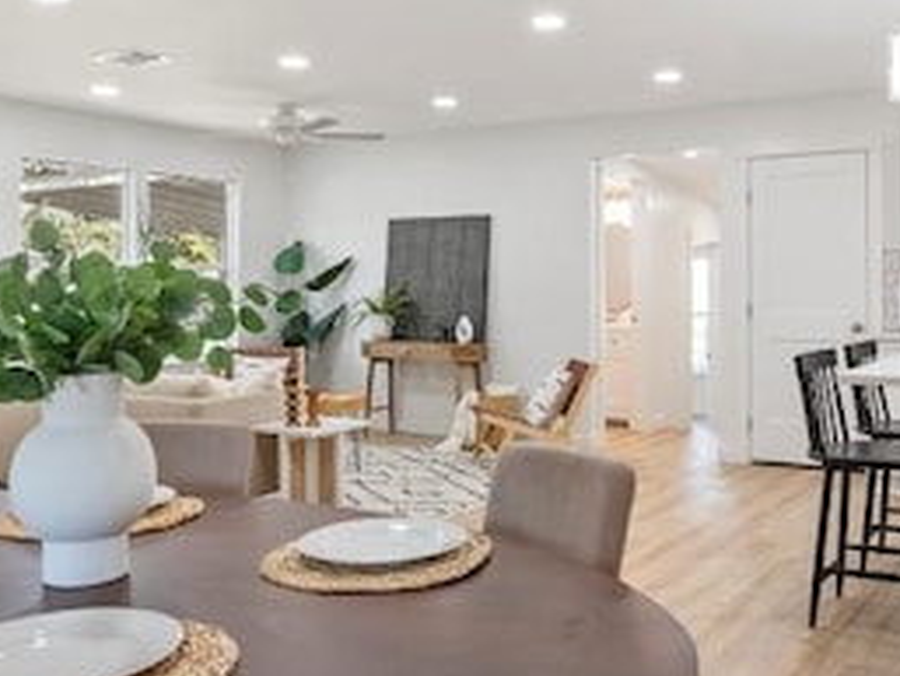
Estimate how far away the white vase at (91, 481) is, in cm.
150.4
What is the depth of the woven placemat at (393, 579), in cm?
152.8
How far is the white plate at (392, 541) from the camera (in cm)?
164.0
